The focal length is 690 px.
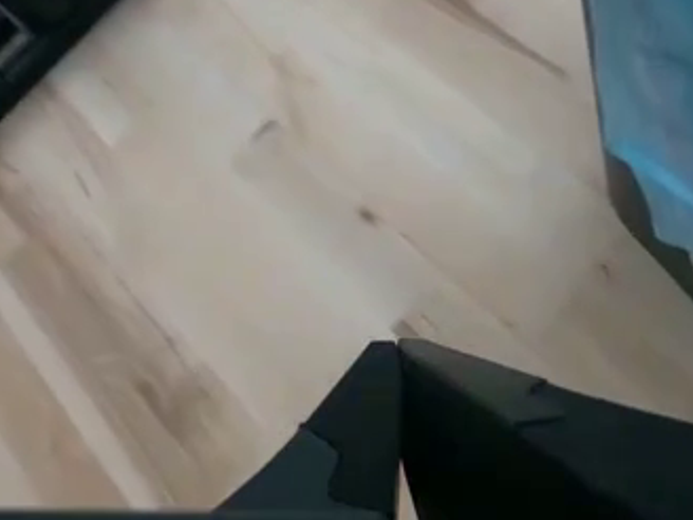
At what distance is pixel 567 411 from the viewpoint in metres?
0.074

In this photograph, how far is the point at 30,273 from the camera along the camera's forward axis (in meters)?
0.460

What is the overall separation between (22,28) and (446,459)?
20.70 inches

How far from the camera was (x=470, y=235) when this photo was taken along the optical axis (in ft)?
1.275

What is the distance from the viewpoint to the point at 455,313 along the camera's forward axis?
378mm

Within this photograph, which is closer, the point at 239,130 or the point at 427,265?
the point at 427,265

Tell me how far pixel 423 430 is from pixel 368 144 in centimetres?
34.8

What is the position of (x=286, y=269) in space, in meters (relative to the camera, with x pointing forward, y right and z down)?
(0.412, -0.036, 0.006)

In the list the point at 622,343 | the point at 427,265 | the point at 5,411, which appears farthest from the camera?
the point at 5,411

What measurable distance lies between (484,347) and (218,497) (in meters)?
0.170

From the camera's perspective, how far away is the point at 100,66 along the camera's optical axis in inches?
19.54

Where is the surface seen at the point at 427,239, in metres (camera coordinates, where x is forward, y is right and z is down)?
(0.395, 0.046, -0.012)

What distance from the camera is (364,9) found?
451mm

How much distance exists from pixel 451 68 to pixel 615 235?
5.60 inches

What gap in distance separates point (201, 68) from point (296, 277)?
0.565 feet

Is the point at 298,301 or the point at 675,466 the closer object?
the point at 675,466

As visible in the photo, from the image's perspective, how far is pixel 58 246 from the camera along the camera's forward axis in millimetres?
460

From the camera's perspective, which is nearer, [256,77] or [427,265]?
[427,265]

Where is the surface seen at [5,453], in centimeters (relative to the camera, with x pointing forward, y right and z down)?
(42.5, -21.5, 12.2)

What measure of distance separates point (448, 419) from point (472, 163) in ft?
1.098

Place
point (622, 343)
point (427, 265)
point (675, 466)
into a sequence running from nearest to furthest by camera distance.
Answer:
point (675, 466), point (622, 343), point (427, 265)

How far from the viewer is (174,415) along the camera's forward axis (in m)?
0.404

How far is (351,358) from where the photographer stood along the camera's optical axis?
0.386 metres
